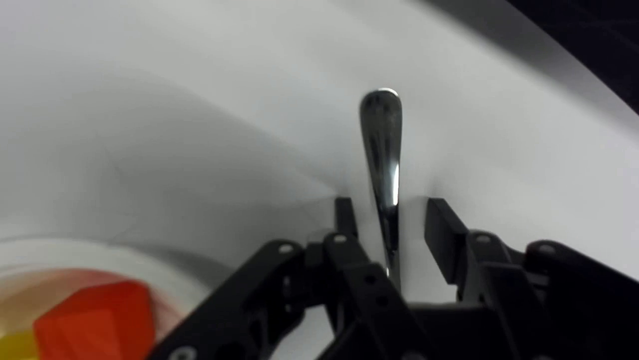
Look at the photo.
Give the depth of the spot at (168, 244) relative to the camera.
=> 171 mm
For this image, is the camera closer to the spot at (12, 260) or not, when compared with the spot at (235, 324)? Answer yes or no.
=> No
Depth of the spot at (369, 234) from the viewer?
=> 176 mm
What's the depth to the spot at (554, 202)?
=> 178 mm
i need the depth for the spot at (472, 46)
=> 162 mm
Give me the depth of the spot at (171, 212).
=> 169 mm
